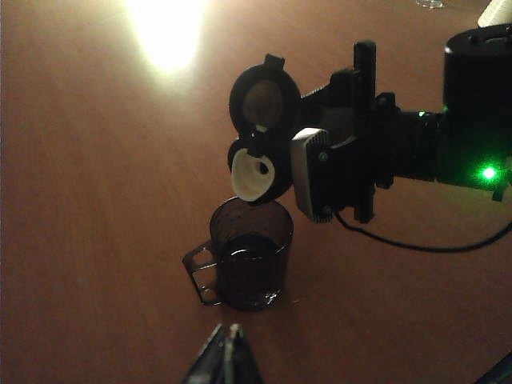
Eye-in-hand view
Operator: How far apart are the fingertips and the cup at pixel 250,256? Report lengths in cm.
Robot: Something like 10.0 cm.
